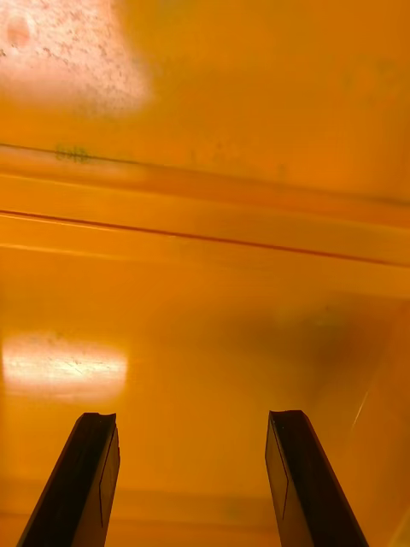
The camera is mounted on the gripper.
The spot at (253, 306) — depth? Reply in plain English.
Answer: In this image, the depth of the spot at (253, 306) is roughly 0.223 meters.
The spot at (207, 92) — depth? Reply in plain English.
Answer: In this image, the depth of the spot at (207, 92) is roughly 0.177 meters.
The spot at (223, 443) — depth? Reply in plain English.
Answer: In this image, the depth of the spot at (223, 443) is roughly 0.266 meters.
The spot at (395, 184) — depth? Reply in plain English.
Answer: In this image, the depth of the spot at (395, 184) is roughly 0.197 meters.
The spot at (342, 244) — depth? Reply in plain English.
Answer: In this image, the depth of the spot at (342, 244) is roughly 0.141 meters.
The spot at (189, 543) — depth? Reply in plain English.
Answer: In this image, the depth of the spot at (189, 543) is roughly 0.295 meters.
